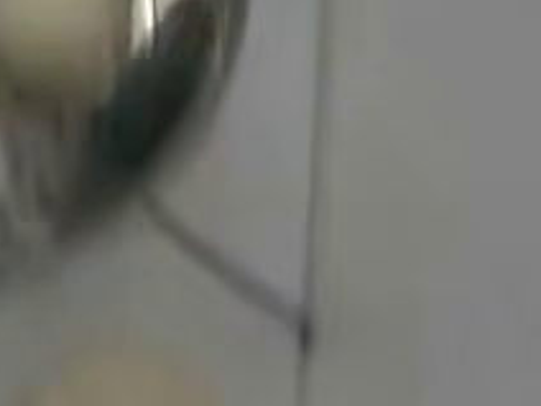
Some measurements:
Where along the depth axis is pixel <458, 172>, counting from the camera in inches? Format: JSON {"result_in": 28.4}
Does pixel <136, 121> fall at a range of less than 20 inches from the camera? Format: JSON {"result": true}
Next: pixel <251, 192> or pixel <404, 98>, which is closer to the camera? Format: JSON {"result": "pixel <251, 192>"}
From where this photo was taken, how far away is pixel <381, 118> in inches? Format: JSON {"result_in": 27.1}
Using depth, how far is pixel <404, 98> from pixel <458, 172> in inches? Format: JSON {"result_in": 2.9}
